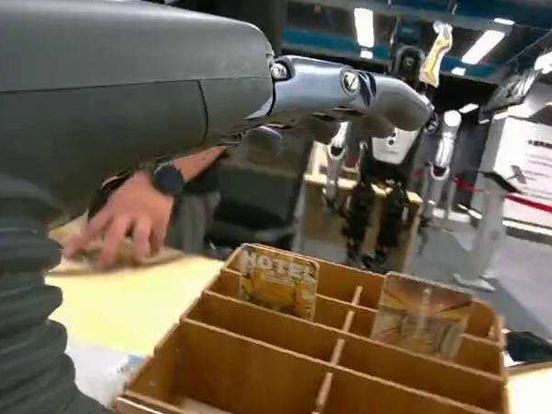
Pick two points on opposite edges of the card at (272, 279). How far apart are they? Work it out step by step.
Physical size ~ 5.6 cm
Edges: (240, 271), (316, 290)
Apparent size = sqrt((316 - 240)**2 + (290 - 271)**2) = 78 px
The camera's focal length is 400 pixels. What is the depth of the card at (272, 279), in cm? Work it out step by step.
Depth = focal length * physical size / apparent size = 400 * 5.6 / 78 = 28.7 cm
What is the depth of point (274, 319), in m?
0.268
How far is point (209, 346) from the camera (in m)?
0.254
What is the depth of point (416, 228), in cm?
251.9
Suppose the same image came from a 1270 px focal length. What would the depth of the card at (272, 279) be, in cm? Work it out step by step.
Depth = focal length * physical size / apparent size = 1270 * 5.6 / 78 = 91.2 cm
